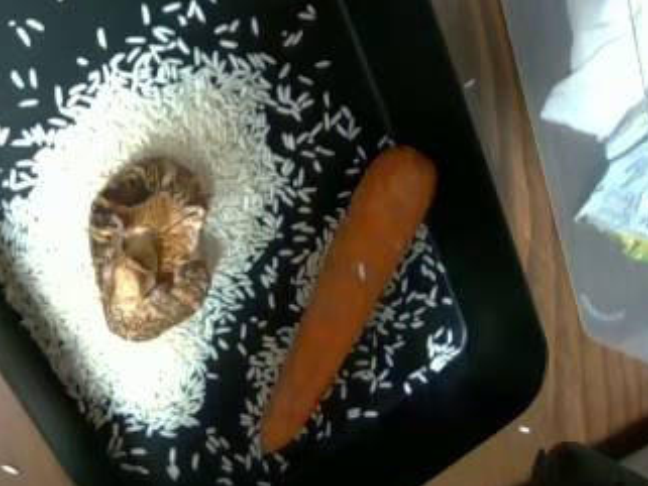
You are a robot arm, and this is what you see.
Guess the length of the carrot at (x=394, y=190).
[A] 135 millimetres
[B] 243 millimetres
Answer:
[A] 135 millimetres
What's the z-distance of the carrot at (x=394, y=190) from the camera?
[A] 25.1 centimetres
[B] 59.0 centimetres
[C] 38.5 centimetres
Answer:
[A] 25.1 centimetres
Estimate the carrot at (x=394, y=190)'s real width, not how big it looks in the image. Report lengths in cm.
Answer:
2.3 centimetres
